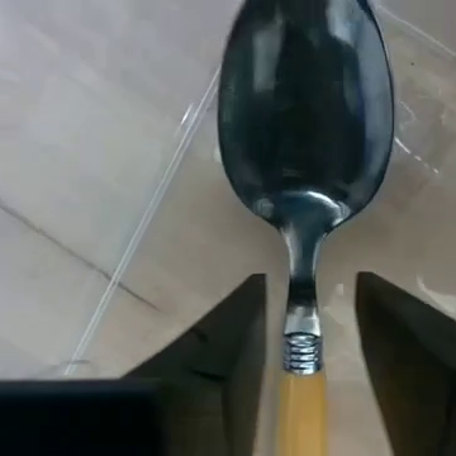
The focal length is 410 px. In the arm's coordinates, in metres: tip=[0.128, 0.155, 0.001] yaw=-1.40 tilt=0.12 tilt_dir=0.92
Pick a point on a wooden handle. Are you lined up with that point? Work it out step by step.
Wooden handle: pixel (303, 404)
Where the gripper would land: (321, 296)
Offset right in the picture ~ -0.004 m
Offset up in the picture ~ -0.029 m
Picture right, in the arm's axes = (cos(yaw), sin(yaw)) = (cos(-1.40), sin(-1.40)) = (0.170, -0.985)
Picture up, in the arm's axes = (-sin(yaw), cos(yaw)) = (0.985, 0.170)
Move = offset right * picture right + offset up * picture up = -0.004 * (0.170, -0.985) + (-0.029) * (0.985, 0.170) = (-0.029, -0.001) m
Goal = tip + move = (0.128, 0.155) + (-0.029, -0.001) = (0.099, 0.154) m
Length of the move = sqrt((-0.029)**2 + (-0.001)**2) = 0.029 m
Lined up (within 0.02 m)? 0.029 >= 0.02, so no
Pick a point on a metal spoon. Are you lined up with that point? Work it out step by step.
Metal spoon: pixel (305, 105)
Where the gripper would land: (321, 296)
Offset right in the picture ~ -0.005 m
Offset up in the picture ~ 0.049 m
Picture right, in the arm's axes = (cos(yaw), sin(yaw)) = (cos(-1.40), sin(-1.40)) = (0.170, -0.985)
Picture up, in the arm's axes = (-sin(yaw), cos(yaw)) = (0.985, 0.170)
Move = offset right * picture right + offset up * picture up = -0.005 * (0.170, -0.985) + 0.049 * (0.985, 0.170) = (0.047, 0.013) m
Goal = tip + move = (0.128, 0.155) + (0.047, 0.013) = (0.175, 0.168) m
Length of the move = sqrt(0.047**2 + 0.013**2) = 0.049 m
Lined up (within 0.02 m)? 0.049 >= 0.02, so no
